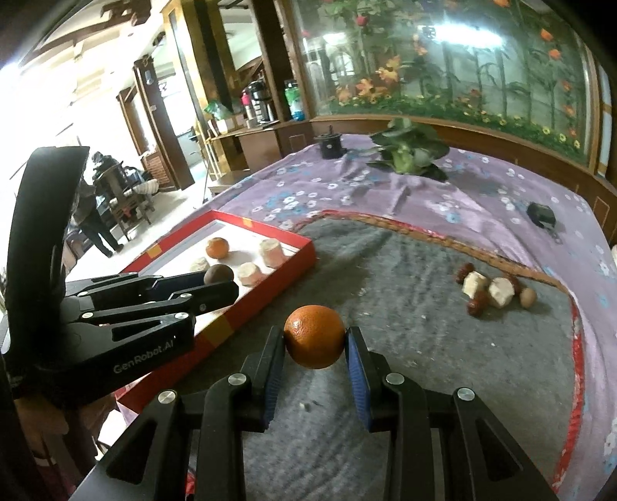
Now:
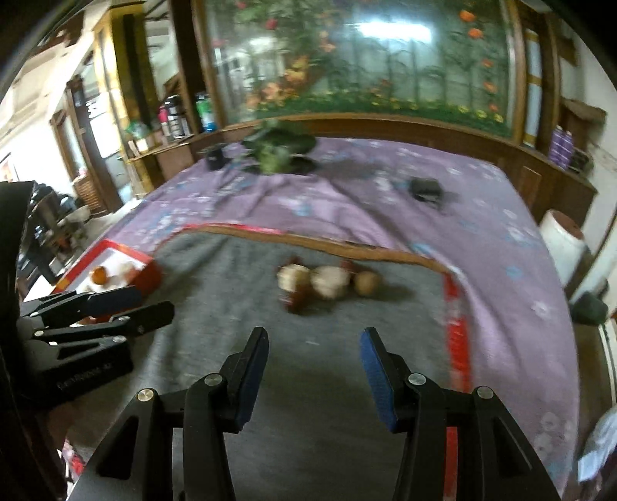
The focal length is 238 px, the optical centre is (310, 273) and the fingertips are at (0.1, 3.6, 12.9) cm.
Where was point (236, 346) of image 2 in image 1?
[426, 344]
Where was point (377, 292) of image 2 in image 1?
[531, 306]
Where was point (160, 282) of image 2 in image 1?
[314, 267]
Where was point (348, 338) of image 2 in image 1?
[517, 343]
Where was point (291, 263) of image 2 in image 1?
[469, 269]
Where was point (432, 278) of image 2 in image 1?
[562, 299]
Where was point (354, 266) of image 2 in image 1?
[514, 280]
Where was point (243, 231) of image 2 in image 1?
[402, 228]
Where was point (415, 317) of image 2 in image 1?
[554, 329]
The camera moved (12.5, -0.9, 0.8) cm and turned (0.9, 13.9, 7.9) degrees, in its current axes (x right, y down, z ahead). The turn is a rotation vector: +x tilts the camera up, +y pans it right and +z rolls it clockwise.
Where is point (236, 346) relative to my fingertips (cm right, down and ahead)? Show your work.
In image 1: (426, 344)
Lens distortion: too large to triangulate
Estimated depth ≈ 18.9 cm
Right of the camera ≈ -6.3 cm
Down from the camera ≈ 6.2 cm
From the fingertips = (right, down, depth) - fingertips = (-6.3, 6.2, 18.9) - (0.1, 3.6, 12.9) = (-6.4, 2.6, 6.0) cm
Between the fingers? no
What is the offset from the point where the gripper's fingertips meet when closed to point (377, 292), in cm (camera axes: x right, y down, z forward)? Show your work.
In image 1: (531, 306)
Lens distortion: too large to triangulate
Estimated depth ≈ 21.0 cm
Right of the camera = (x - centre x) * depth / focal length = (377 - 310) * 21.0 / 238 = 5.9 cm
Down from the camera = (y - centre y) * depth / focal length = (292 - 273) * 21.0 / 238 = 1.7 cm
From the fingertips = (right, down, depth) - fingertips = (5.9, 1.7, 21.0) - (0.1, 3.6, 12.9) = (5.8, -1.9, 8.1) cm
Between the fingers? no
